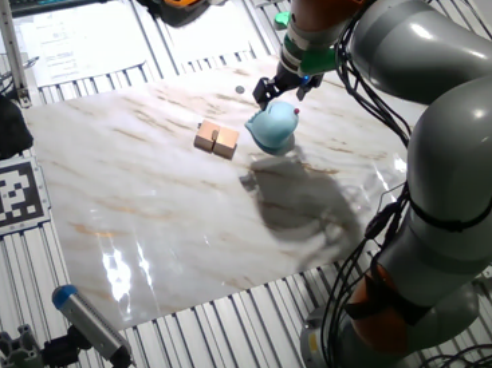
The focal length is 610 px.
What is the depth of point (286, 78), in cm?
121.5
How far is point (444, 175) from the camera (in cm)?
72.6
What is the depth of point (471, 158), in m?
0.702
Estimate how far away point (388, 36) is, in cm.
84.2
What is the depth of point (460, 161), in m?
0.705
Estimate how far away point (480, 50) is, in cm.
79.9
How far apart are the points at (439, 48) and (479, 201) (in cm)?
21.1
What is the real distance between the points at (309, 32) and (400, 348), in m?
0.548
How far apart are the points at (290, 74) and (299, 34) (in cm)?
12.5
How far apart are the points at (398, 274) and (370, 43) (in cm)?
34.6
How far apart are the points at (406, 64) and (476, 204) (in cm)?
20.9
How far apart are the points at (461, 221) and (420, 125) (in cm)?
14.2
